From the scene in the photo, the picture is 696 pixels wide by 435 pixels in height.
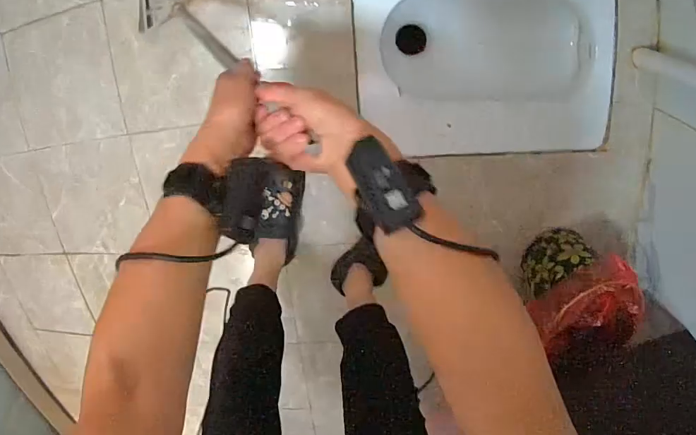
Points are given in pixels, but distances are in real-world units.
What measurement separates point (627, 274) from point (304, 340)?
2.586ft

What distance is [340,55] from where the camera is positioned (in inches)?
29.93

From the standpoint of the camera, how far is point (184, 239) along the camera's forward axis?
1.128ft

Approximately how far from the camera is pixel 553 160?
86.7cm

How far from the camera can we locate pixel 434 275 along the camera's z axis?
12.27 inches

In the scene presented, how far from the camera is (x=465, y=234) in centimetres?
94.6

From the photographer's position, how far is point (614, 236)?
930 millimetres

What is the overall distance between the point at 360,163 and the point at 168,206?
16.8 centimetres

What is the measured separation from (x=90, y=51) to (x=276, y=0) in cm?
39.8

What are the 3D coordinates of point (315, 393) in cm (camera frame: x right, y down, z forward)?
(-8.7, 50.9, 118.9)

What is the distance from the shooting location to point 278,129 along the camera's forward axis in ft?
1.28

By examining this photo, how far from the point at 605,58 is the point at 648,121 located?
18.9 centimetres

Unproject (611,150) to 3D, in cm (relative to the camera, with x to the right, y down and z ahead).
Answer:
(60.1, -14.2, 84.9)

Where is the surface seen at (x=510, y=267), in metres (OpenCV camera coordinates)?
(0.387, 0.119, 0.981)

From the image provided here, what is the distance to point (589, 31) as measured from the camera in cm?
74.8

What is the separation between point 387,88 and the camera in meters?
0.81
